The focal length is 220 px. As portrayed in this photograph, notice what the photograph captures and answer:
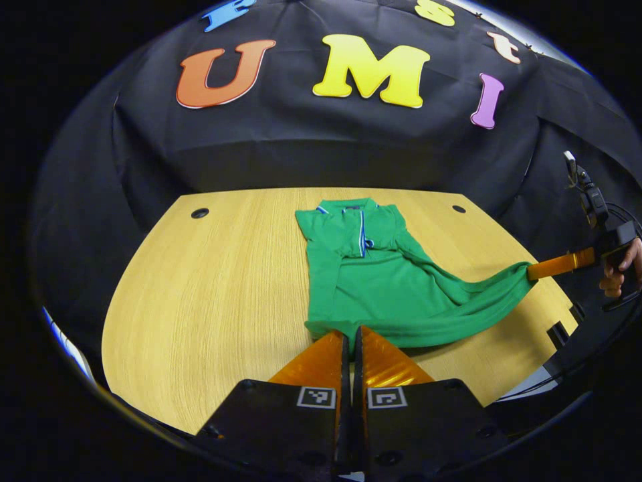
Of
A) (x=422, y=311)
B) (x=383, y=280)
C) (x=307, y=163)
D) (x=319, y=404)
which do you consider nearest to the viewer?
(x=319, y=404)

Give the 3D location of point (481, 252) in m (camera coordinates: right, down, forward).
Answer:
(0.363, 0.028, 0.389)

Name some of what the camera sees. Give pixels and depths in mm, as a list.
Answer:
- counter [197,301]: 275 mm
- shirt [384,288]: 308 mm

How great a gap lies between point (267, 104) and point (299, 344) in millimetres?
613

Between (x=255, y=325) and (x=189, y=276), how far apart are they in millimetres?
163

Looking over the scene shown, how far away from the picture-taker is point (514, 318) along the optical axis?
0.764ft

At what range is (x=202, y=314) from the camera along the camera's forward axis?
25.8 cm

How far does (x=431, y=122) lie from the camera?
501 mm

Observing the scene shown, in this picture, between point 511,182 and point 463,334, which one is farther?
point 511,182

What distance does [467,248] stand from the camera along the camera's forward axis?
1.313 feet

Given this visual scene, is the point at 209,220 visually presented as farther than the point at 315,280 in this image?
Yes

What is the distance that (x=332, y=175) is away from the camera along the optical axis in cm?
62.5

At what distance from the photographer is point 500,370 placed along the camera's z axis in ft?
0.534

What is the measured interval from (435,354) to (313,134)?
24.44 inches

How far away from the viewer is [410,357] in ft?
0.690

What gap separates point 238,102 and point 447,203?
0.737 meters

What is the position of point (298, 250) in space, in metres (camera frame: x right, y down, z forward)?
(-0.041, 0.018, 0.386)

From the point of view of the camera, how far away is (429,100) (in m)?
0.452
